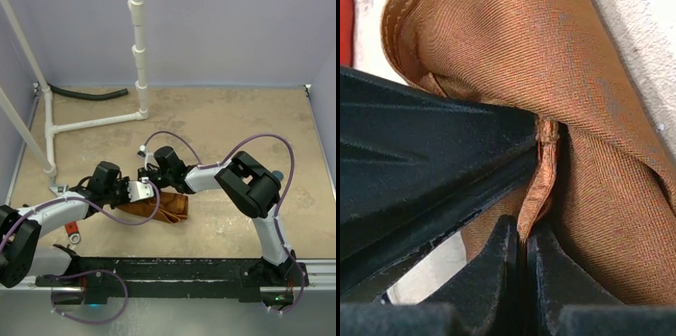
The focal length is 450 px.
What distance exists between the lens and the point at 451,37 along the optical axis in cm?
13.3

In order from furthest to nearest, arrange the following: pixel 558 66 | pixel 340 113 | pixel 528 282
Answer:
pixel 340 113 > pixel 558 66 > pixel 528 282

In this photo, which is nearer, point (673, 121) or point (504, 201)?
point (673, 121)

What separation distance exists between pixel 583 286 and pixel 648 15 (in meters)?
0.068

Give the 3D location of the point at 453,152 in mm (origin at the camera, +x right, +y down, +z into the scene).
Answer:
(-14, -4, 120)

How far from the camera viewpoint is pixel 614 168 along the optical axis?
0.355ft

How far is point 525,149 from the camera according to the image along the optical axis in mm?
124

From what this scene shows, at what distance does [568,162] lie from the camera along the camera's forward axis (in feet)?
0.390

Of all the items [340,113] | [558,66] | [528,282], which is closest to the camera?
[528,282]

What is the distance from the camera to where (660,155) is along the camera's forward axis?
104mm

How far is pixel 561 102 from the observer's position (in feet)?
0.356

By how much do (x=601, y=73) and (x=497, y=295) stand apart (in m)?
0.058

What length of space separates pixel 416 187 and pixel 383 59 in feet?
0.520

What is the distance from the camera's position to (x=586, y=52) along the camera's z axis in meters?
0.109

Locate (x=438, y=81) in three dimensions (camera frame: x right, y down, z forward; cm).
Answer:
(-2.3, -2.9, 15.1)

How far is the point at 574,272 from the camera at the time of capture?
94 millimetres

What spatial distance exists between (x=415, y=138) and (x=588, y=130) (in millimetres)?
47

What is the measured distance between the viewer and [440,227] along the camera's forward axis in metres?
0.122

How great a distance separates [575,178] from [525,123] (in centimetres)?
2.1

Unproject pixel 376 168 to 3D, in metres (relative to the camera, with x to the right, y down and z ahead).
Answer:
(-0.033, 0.000, 0.117)

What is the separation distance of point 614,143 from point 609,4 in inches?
1.58

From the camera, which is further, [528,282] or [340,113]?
[340,113]

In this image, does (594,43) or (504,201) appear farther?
(504,201)
